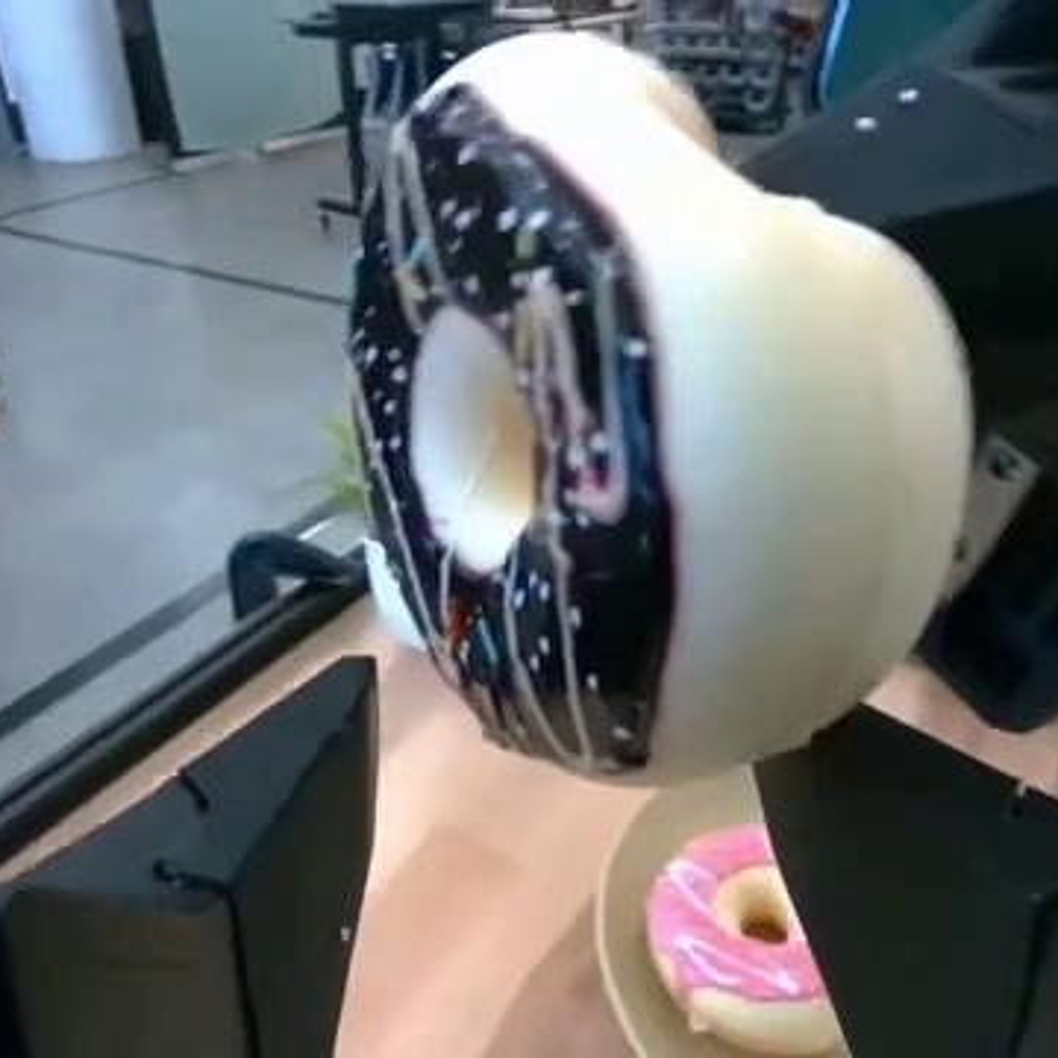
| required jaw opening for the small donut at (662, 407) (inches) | 2.6 |
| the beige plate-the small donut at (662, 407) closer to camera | small donut |
